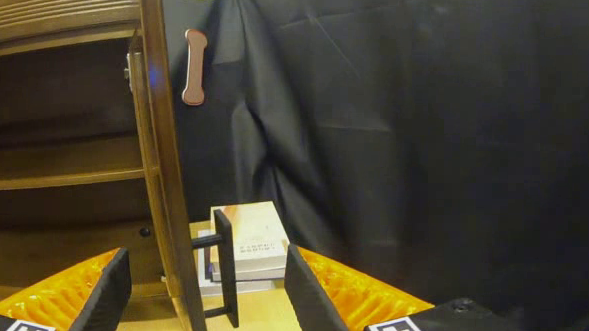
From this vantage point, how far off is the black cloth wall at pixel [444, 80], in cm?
Around 66.7 centimeters.
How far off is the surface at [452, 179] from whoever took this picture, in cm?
Depth: 71.1 centimeters.
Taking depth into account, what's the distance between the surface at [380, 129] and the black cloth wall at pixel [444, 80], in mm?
Roughly 249 millimeters in a straight line.
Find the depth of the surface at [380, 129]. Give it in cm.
About 86.4 centimeters.
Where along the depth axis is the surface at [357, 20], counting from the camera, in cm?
Its depth is about 81.7 centimeters.
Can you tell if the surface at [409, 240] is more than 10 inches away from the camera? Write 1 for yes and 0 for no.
1
